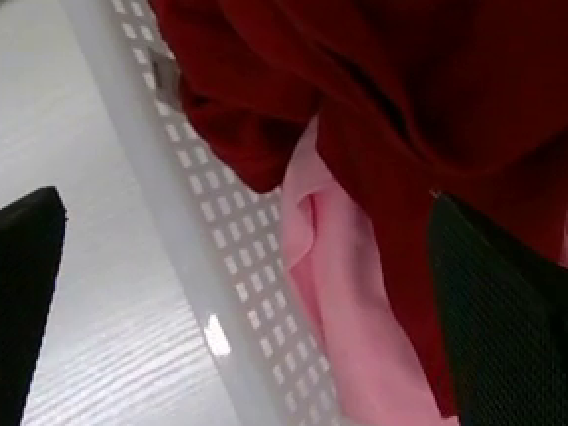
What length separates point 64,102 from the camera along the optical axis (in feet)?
1.24

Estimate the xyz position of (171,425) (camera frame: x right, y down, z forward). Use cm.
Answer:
(-5.3, 9.9, 38.0)

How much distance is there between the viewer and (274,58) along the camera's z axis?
0.789ft

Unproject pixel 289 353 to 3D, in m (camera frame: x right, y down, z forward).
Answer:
(0.002, 0.050, 0.291)

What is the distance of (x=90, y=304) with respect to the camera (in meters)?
0.38

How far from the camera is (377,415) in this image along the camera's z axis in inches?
11.82

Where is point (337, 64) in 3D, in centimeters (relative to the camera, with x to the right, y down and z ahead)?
(1.6, -4.5, 23.0)

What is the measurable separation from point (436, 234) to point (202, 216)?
141mm

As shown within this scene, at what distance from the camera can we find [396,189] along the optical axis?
0.26 meters

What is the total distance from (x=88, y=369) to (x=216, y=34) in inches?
7.58

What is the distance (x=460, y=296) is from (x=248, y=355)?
0.480ft

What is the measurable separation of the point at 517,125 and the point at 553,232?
0.04 metres

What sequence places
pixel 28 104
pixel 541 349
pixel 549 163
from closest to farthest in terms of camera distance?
pixel 541 349
pixel 549 163
pixel 28 104

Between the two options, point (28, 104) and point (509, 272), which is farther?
point (28, 104)

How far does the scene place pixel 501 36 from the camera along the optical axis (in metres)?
0.23

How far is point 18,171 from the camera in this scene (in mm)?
382

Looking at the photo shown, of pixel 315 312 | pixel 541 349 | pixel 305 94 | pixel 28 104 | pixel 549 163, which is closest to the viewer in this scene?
pixel 541 349

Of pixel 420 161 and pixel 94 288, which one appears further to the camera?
pixel 94 288

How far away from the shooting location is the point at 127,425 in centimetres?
38.3

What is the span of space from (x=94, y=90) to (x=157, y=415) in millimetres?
158

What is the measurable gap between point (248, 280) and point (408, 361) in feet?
0.21

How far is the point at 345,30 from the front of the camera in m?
0.23
